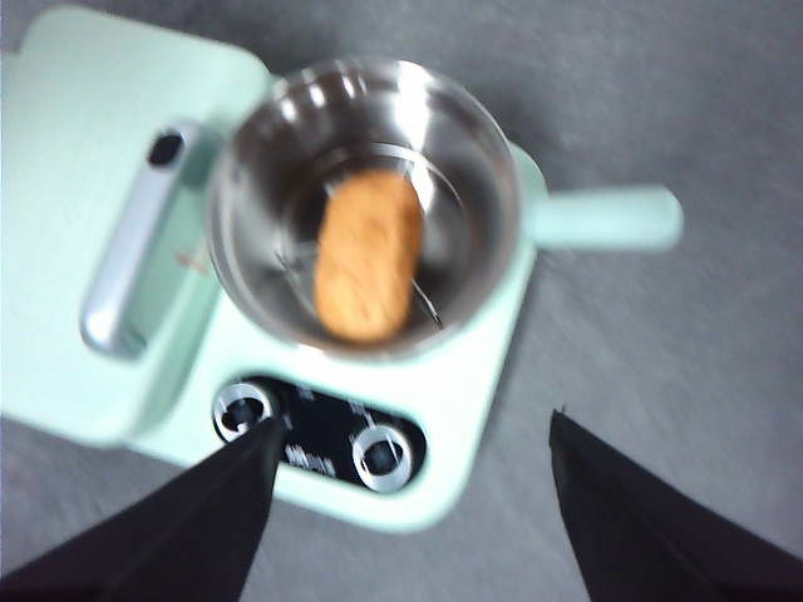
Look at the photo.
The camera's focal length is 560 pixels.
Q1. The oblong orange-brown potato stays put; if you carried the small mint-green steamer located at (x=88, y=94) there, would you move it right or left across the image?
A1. Right

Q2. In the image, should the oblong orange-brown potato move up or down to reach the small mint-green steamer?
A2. Up

